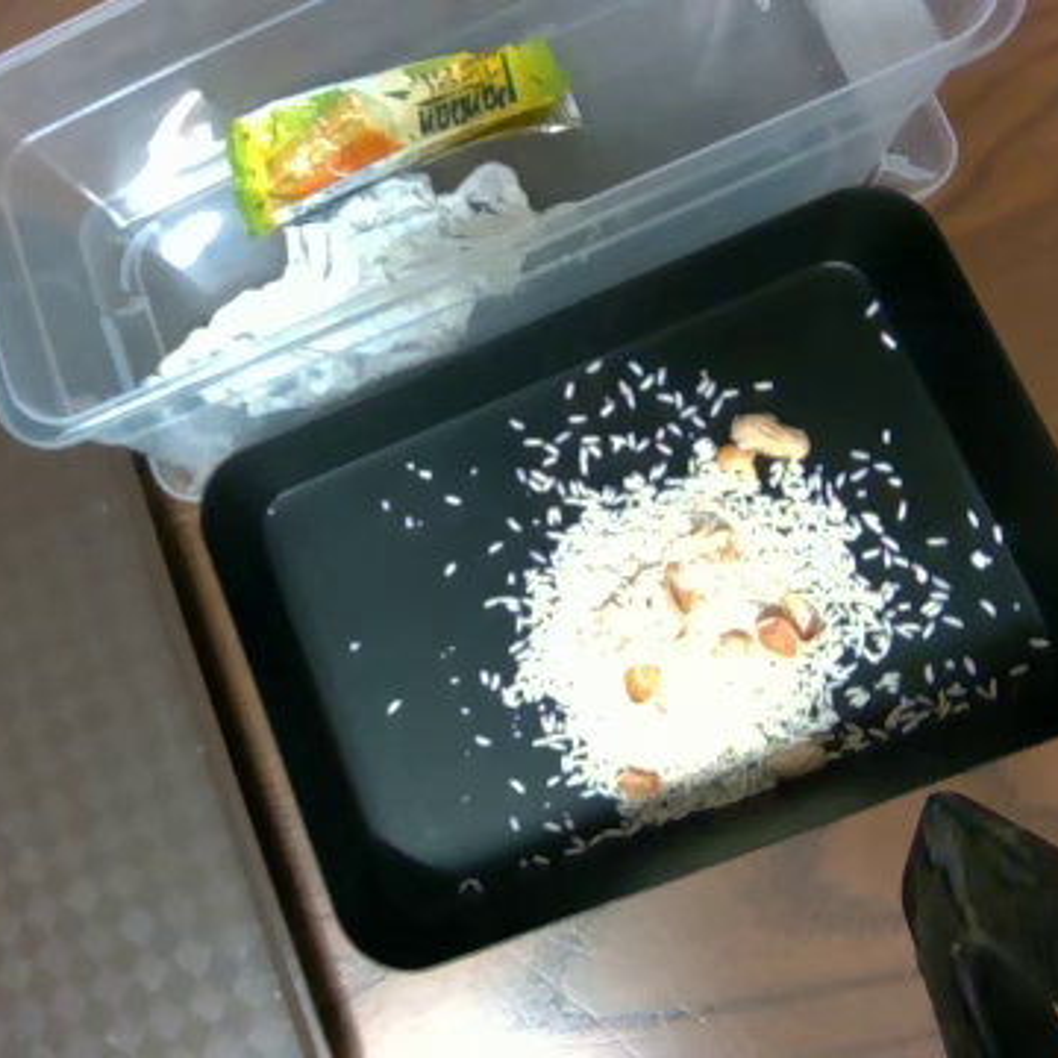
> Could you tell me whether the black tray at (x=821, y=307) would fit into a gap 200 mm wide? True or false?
False.
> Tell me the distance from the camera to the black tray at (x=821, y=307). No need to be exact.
~354 mm.
